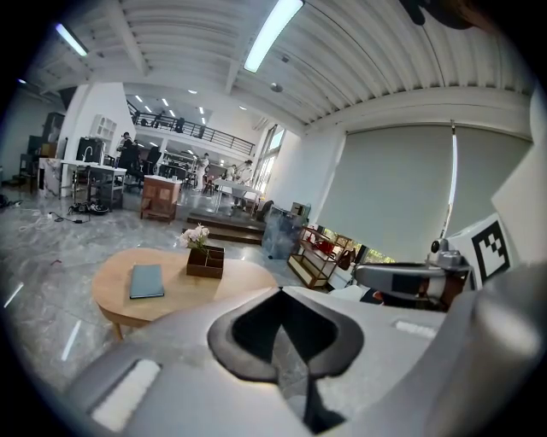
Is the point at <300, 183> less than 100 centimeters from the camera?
no
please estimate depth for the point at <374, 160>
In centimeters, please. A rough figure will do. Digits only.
144
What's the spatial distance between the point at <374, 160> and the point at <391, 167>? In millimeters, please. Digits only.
276
